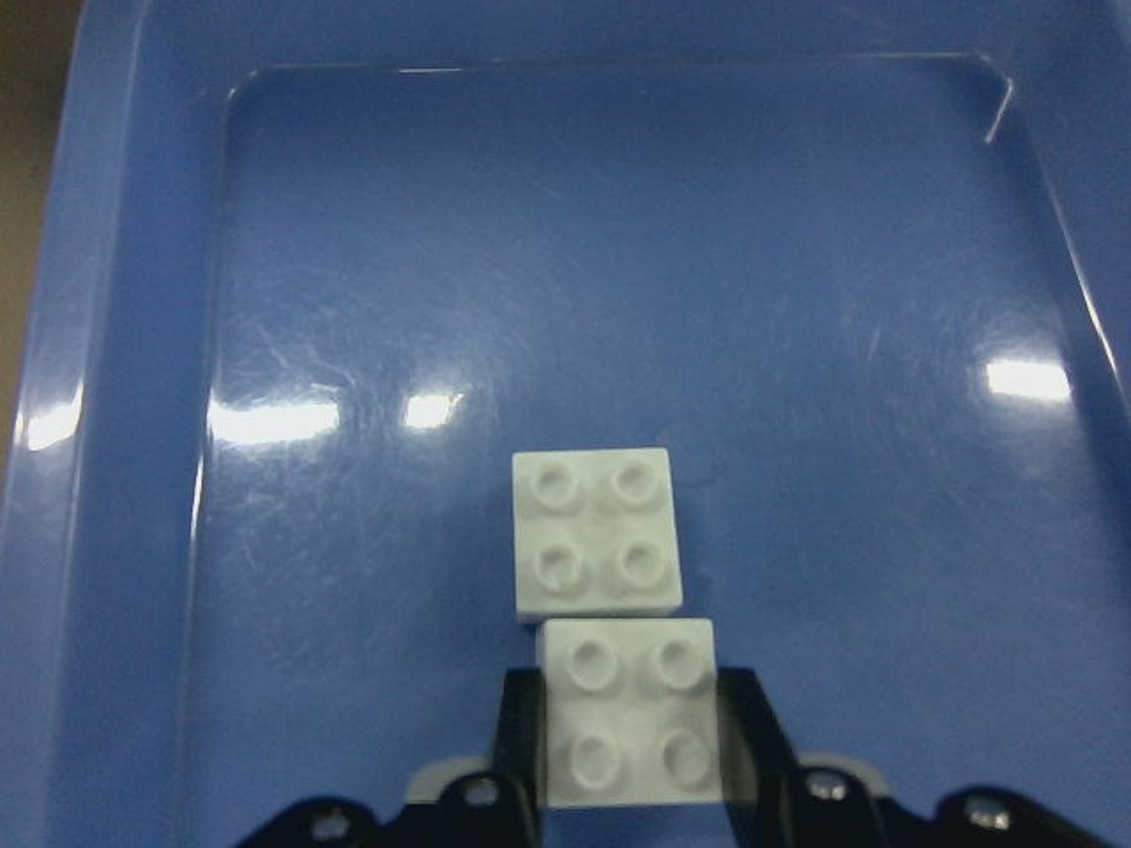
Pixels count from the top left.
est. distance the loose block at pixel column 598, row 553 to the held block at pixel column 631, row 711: 2.9 centimetres.
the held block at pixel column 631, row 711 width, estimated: 3.0 centimetres.
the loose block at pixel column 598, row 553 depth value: 15.8 centimetres.
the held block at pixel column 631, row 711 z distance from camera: 14.7 centimetres.
